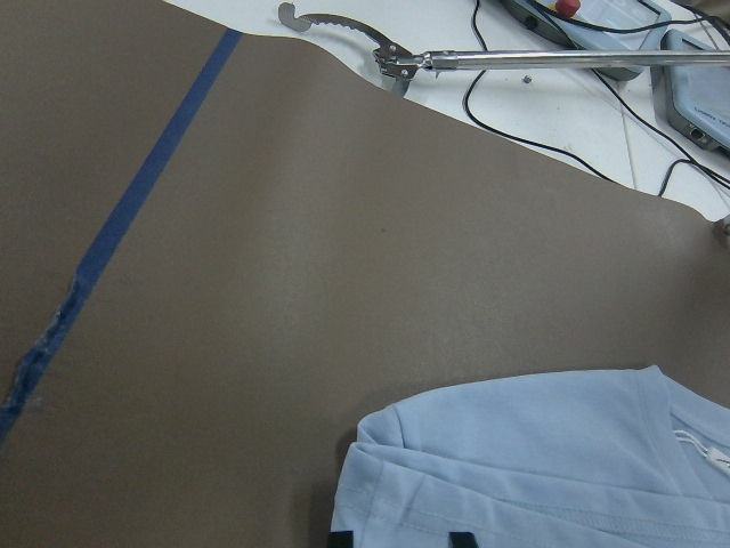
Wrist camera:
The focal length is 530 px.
The distance between the lens and pixel [391, 179] is 0.310 meters.
The photo places pixel [712, 488] at a depth of 0.267 meters.
The actual distance between pixel [664, 75] and pixel [384, 172] is close to 0.595 meters.
